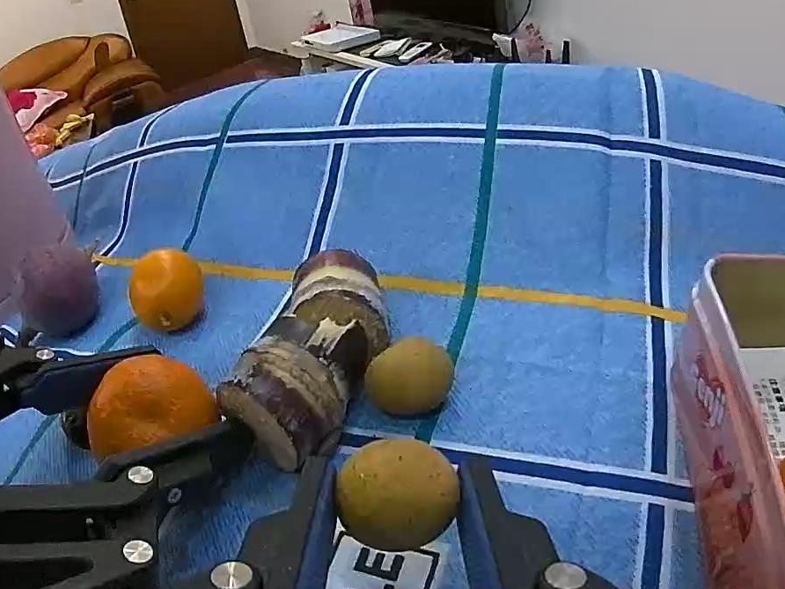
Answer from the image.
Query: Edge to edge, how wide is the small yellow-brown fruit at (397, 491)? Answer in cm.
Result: I'd say 2.6 cm.
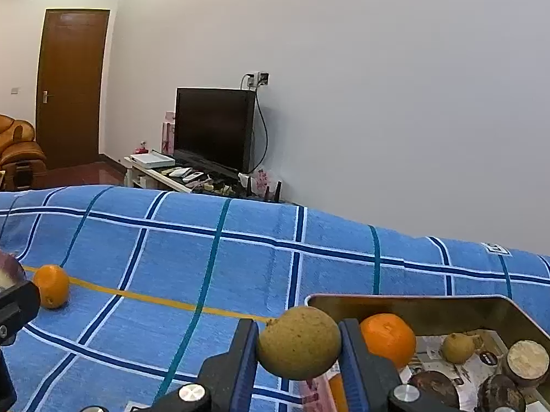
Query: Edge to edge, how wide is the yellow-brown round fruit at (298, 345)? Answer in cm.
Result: I'd say 2.7 cm.
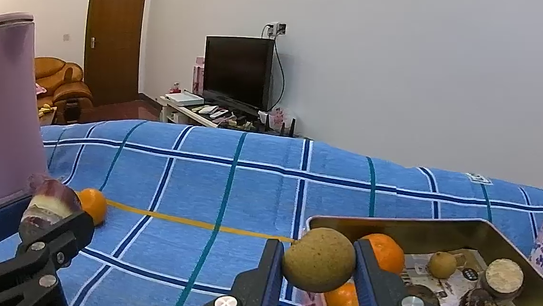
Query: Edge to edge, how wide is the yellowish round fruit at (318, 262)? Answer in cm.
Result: I'd say 2.7 cm.
